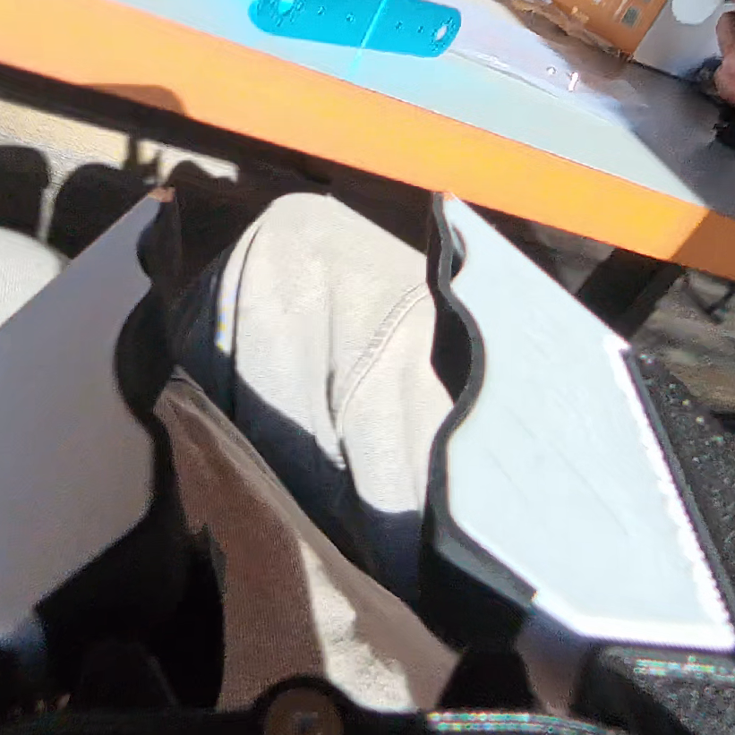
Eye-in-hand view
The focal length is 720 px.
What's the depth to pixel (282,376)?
0.335 metres

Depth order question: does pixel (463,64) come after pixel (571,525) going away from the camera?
Yep

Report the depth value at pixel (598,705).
0.071 metres

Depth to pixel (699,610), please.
0.070 metres

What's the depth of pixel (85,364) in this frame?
0.088 metres

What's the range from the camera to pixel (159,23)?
0.217 metres

